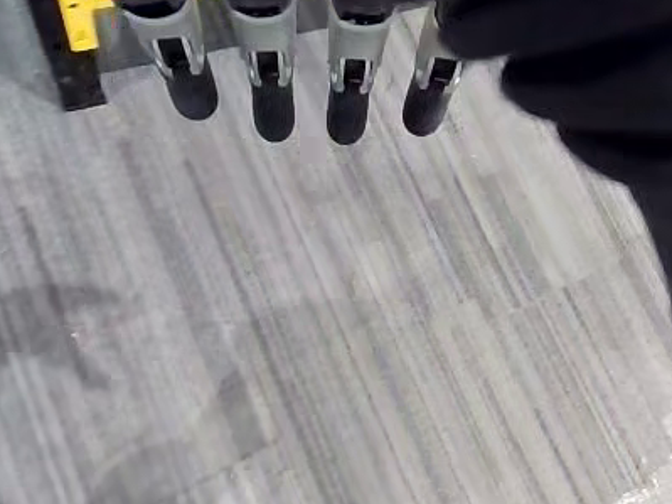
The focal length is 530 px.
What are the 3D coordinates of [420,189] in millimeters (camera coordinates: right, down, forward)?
(117, -88, 742)

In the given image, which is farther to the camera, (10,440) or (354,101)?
(10,440)

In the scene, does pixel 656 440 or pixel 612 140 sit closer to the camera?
pixel 612 140

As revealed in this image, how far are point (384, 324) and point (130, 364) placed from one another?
1.000ft

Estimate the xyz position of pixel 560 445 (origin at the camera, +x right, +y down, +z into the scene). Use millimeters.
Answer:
(286, 248, 698)

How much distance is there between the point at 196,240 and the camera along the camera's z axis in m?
0.627

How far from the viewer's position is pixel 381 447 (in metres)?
0.626

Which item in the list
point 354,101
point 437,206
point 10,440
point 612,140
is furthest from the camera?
point 437,206

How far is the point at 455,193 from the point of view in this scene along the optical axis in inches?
29.89

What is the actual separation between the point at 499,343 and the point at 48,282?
1.835 ft

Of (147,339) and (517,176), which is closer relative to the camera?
(147,339)

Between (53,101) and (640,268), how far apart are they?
33.45 inches

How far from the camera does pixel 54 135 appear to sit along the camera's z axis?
23.78 inches

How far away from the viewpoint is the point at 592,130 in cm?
7.0

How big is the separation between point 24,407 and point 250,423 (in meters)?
0.233

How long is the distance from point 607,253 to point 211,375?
0.606 m

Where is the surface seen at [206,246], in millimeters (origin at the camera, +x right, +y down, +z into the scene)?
(-157, -6, 628)

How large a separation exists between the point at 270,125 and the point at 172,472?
0.486m

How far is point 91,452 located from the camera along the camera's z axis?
0.540 m

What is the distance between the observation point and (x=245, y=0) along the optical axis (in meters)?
0.125

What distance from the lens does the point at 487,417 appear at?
2.240ft

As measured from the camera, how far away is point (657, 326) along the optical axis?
811mm

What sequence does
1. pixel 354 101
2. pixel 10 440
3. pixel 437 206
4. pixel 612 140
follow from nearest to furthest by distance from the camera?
pixel 612 140 < pixel 354 101 < pixel 10 440 < pixel 437 206
